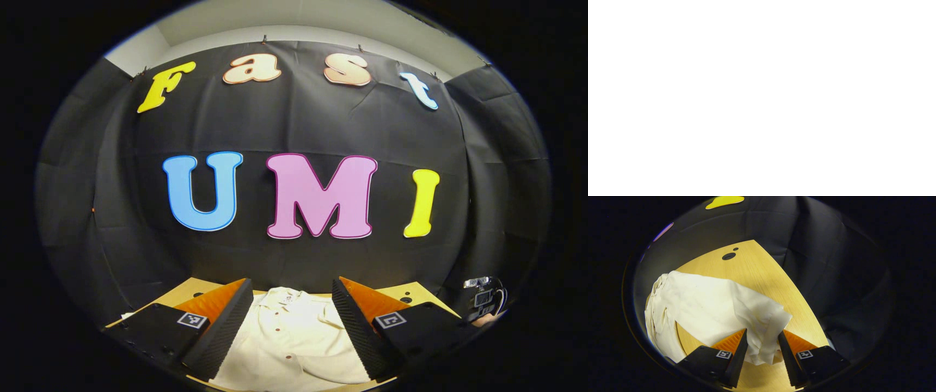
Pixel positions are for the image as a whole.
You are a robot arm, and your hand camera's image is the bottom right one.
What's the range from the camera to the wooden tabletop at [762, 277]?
8.9 inches
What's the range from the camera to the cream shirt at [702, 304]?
7.1 inches
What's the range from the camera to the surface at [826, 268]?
13.6 inches
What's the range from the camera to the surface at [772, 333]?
5.5 inches
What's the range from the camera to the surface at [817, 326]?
5.9 inches
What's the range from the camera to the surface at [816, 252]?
13.1 inches
